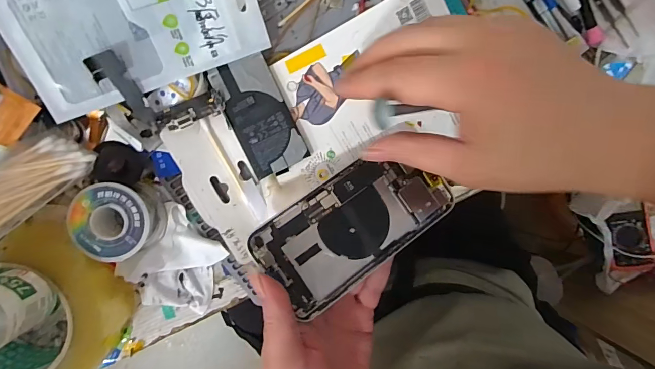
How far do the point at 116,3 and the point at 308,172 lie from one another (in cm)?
16.3

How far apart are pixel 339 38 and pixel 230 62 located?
0.08m

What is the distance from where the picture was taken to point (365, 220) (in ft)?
0.91

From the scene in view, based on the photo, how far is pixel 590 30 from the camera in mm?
298

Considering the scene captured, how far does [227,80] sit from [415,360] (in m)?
0.29

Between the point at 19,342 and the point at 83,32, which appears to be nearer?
the point at 83,32

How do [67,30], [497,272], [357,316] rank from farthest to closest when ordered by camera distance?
[497,272] > [357,316] > [67,30]

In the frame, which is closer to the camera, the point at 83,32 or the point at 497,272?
the point at 83,32

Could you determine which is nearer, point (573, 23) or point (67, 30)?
point (67, 30)

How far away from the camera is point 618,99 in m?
0.20

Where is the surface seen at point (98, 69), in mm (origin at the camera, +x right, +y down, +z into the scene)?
(-143, -72, 236)

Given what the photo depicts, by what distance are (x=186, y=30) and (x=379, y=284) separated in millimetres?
224

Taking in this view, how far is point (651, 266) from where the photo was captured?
0.81 metres

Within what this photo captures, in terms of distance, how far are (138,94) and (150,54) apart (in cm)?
2.7

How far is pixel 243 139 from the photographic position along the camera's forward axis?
0.28 meters

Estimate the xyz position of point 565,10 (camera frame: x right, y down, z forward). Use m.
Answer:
(0.182, -0.133, 0.290)

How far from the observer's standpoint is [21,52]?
224mm

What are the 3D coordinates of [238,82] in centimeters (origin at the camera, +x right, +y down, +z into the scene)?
(-6.4, -7.4, 27.4)

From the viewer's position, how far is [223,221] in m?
0.28

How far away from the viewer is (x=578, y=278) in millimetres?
847

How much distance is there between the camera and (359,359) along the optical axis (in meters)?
0.28

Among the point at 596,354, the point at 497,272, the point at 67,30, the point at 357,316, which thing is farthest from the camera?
the point at 596,354

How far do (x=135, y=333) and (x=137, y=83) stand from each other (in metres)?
0.19
